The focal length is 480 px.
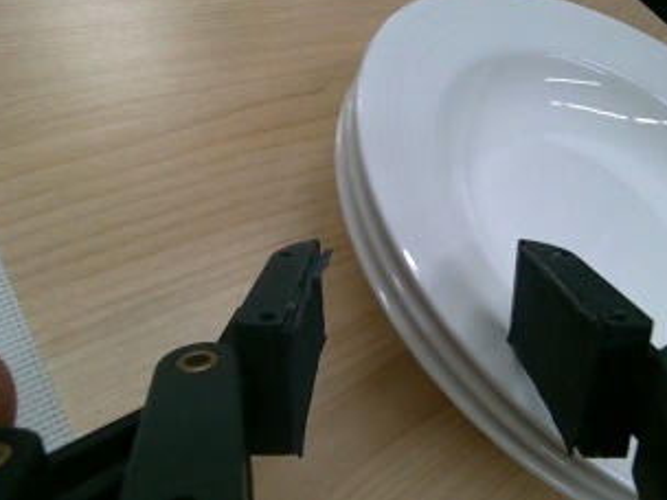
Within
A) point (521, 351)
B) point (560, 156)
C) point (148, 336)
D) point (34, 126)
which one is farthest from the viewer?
point (560, 156)

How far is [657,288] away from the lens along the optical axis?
17.5 cm

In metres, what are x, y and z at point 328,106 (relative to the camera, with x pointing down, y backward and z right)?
(-0.063, -0.211, -0.002)

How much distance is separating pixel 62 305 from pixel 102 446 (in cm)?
8.3

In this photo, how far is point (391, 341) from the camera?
15.7cm

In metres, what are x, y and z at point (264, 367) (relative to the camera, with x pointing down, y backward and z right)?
(0.018, -0.075, -0.011)

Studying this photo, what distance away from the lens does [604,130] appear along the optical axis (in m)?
0.204

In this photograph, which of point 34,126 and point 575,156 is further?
point 575,156

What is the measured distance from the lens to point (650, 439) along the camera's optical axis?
0.210ft

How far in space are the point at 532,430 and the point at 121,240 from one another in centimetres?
12.9

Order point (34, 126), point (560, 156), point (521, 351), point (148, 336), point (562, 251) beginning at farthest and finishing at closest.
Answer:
point (560, 156)
point (34, 126)
point (148, 336)
point (521, 351)
point (562, 251)

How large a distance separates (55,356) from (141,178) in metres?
0.064

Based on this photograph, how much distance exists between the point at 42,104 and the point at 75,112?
0.010 meters

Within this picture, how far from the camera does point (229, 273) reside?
0.512 feet

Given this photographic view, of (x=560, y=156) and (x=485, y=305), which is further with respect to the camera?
(x=560, y=156)

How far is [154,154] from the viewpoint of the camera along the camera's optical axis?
174mm

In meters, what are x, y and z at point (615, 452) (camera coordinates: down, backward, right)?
(0.032, -0.071, 0.045)

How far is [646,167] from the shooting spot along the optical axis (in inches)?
7.93

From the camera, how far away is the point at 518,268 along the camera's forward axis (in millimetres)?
92

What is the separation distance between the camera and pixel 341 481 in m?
0.130

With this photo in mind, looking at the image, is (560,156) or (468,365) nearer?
(468,365)

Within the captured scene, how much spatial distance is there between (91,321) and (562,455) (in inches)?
5.02

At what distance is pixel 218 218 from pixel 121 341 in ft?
0.165
